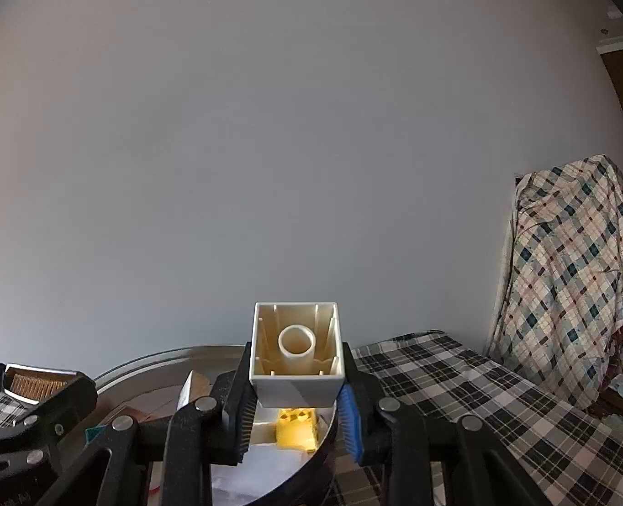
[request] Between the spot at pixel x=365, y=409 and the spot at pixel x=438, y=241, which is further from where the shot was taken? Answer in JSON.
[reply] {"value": "spot at pixel x=438, y=241"}
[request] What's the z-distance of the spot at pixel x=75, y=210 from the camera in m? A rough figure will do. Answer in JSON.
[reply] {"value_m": 0.30}
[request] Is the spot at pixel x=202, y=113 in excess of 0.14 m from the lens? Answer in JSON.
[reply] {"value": true}
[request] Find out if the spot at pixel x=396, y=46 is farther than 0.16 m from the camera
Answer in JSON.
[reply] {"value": true}
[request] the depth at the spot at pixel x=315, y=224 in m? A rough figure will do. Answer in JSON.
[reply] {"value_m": 0.39}
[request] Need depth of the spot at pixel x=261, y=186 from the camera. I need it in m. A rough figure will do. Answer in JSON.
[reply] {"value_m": 0.37}
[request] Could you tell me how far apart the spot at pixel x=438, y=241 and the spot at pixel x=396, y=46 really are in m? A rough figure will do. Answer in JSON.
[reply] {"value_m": 0.36}
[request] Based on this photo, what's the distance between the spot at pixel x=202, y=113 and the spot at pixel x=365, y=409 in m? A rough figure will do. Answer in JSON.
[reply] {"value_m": 0.39}
